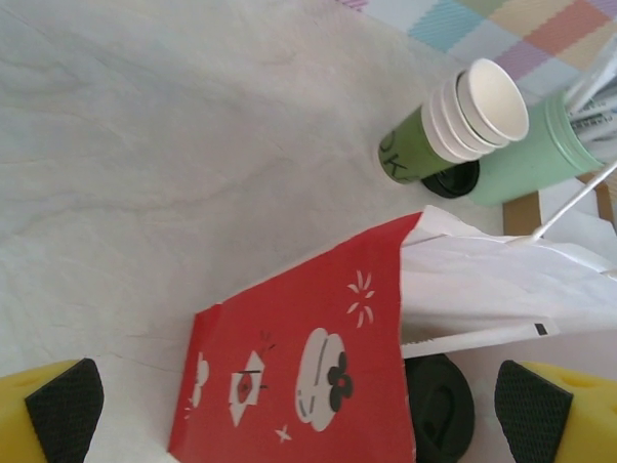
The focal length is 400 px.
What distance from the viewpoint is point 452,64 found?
0.666 metres

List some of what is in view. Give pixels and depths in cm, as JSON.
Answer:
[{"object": "takeout coffee", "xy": [440, 402], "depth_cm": 29.1}]

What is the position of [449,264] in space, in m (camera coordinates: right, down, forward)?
(0.072, 0.017, 0.208)

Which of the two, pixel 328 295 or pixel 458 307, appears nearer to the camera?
pixel 328 295

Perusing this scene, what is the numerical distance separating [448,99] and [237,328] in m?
0.297

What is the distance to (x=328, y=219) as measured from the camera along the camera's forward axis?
444mm

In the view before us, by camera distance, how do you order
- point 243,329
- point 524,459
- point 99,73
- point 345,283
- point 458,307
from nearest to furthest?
point 524,459 < point 345,283 < point 243,329 < point 458,307 < point 99,73

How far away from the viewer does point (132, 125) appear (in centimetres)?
35.9

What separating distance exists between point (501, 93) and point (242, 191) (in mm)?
282

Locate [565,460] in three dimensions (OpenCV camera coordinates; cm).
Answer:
(4.6, 4.1, 7.4)

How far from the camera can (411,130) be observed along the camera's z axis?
0.439 metres

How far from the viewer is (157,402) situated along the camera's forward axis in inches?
12.10

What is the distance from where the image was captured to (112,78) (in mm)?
361

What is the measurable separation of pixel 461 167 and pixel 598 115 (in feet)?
0.520

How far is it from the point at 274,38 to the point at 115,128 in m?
0.230

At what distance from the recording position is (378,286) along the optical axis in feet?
0.463

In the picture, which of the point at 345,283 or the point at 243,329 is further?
the point at 243,329

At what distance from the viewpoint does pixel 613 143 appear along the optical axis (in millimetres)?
445
